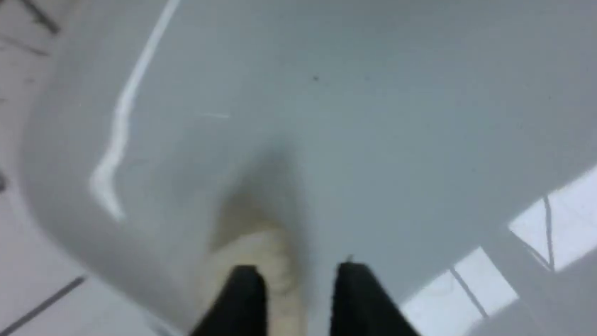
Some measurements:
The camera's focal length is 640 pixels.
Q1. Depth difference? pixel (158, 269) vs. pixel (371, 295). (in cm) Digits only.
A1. 9.8

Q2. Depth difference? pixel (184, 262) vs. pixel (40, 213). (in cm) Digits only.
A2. 3.1

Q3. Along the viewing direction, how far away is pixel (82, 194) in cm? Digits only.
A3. 18.2

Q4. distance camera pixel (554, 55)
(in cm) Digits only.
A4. 19.5

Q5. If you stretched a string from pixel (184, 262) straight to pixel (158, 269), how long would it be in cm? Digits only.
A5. 0.9

